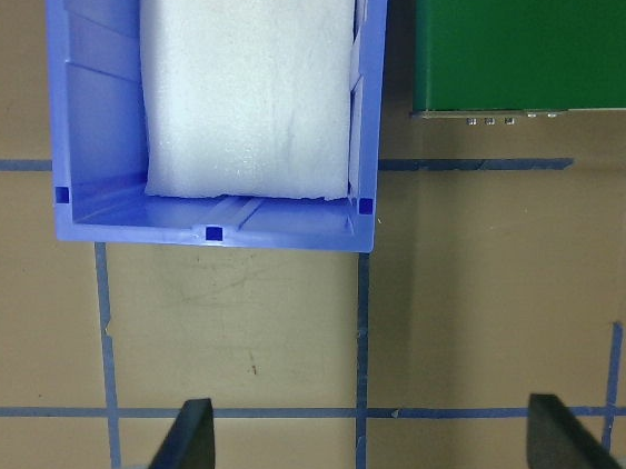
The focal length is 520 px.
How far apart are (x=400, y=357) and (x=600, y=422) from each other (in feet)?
0.680

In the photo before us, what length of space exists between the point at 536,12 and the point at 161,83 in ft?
0.939

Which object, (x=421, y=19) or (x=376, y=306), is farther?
(x=376, y=306)

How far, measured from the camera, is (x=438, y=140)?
448 millimetres

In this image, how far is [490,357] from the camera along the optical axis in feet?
1.591

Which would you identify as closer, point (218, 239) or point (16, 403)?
point (218, 239)

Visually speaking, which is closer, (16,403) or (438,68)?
(438,68)

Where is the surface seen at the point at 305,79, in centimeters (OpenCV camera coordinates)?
(-0.6, -12.3, 40.8)

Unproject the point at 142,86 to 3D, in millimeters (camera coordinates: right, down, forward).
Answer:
(-136, -119, 415)

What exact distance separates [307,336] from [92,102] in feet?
0.887

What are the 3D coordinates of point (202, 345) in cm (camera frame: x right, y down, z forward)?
(-10.3, 10.4, 49.0)

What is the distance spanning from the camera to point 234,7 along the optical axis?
39.9 cm

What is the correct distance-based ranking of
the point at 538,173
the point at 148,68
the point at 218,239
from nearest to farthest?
the point at 218,239
the point at 148,68
the point at 538,173

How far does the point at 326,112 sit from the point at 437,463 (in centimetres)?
35.5

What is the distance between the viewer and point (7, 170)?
1.520 feet

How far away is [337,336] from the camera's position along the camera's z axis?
485 mm

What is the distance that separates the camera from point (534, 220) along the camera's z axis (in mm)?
459

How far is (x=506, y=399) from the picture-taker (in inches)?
19.39

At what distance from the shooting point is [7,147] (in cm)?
45.9

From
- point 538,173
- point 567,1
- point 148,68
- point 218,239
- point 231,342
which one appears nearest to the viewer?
point 218,239

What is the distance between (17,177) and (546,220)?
1.558 feet

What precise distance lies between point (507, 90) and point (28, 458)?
552 mm

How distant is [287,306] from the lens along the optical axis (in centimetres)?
48.0
